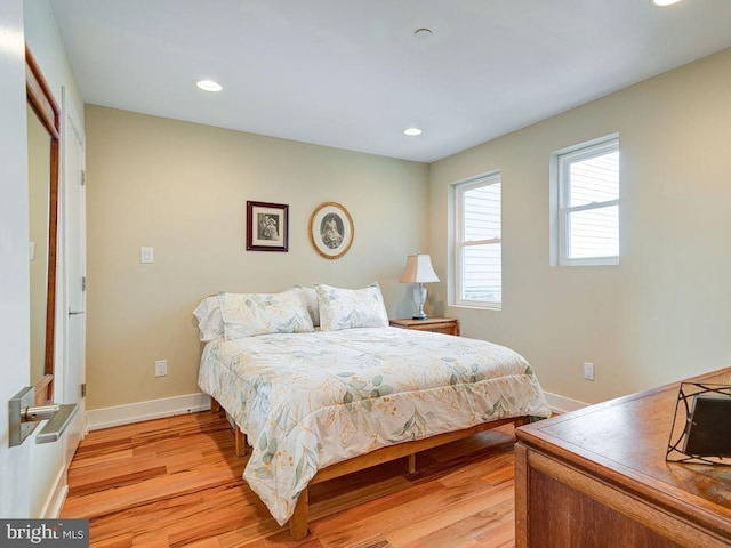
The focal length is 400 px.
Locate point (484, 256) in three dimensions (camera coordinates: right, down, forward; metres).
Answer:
(1.20, -0.18, 4.05)

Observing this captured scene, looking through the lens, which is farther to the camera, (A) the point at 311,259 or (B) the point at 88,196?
(A) the point at 311,259

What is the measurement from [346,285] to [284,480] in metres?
2.52

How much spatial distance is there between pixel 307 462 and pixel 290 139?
296cm

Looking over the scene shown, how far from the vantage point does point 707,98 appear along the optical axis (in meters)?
2.38

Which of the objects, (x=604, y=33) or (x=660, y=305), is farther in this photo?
(x=660, y=305)

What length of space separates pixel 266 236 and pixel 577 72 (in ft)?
8.71

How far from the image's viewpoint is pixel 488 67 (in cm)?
249

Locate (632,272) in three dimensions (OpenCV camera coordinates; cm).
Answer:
(182, -1, 274)

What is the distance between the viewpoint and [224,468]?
2.32 meters

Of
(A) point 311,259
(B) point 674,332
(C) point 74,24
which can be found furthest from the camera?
(A) point 311,259

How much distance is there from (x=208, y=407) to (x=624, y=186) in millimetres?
3598

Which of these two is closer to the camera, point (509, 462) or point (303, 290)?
point (509, 462)

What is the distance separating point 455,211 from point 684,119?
217cm

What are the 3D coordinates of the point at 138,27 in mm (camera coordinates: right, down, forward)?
(-1181, -1282, 2094)

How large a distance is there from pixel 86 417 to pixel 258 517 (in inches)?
72.6

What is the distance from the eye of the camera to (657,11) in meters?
1.96

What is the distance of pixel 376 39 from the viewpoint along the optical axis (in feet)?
7.16

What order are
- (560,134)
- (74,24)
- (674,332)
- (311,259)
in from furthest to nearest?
(311,259) → (560,134) → (674,332) → (74,24)

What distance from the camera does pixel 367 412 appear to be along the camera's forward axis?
1.87 m

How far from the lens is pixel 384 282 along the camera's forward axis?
430cm

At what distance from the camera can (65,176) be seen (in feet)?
6.83

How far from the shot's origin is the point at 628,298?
2762 mm
